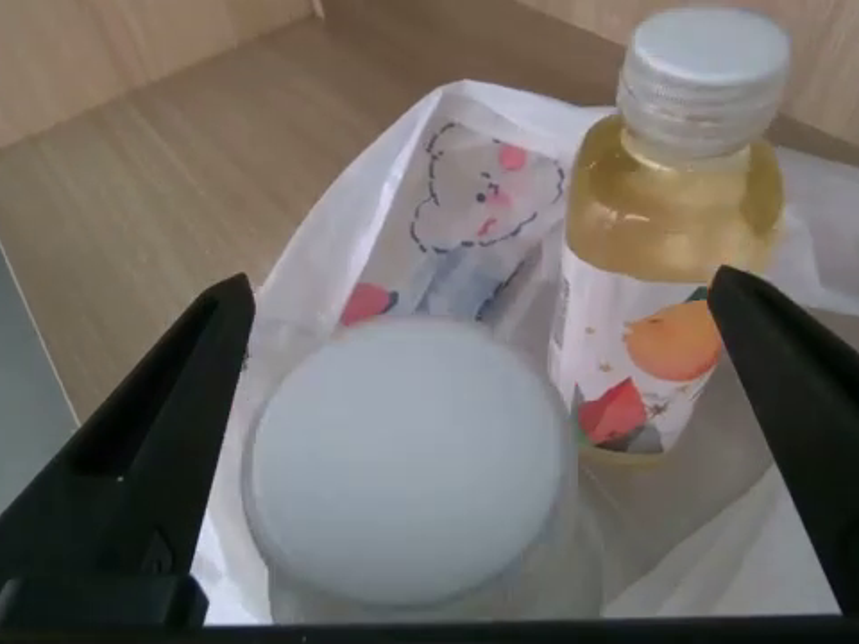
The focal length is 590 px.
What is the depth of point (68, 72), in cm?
47.5
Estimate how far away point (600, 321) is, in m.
0.200
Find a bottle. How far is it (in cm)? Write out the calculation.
Pixel: (675, 204)
Edge pixels: (565, 220), (771, 246)
Size in the image = √((771 - 565)² + (246 - 220)²) = 208 px
True size ≈ 5.8 cm
Depth = focal length × true size / size in the image = 590 × 5.8 / 208 = 16.5 cm
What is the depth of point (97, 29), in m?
0.468
